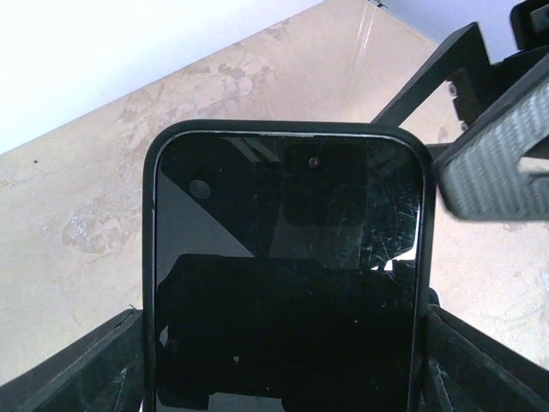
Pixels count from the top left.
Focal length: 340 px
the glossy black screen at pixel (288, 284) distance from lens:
8.2 centimetres
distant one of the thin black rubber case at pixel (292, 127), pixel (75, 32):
pixel (75, 32)
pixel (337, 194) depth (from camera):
8.1 centimetres
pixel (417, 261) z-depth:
8.1 centimetres
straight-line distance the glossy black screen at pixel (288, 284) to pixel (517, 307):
39.7 centimetres
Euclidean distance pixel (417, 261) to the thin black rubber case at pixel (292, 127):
4.5 centimetres
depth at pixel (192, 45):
53.0 centimetres
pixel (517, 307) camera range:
36.5 centimetres
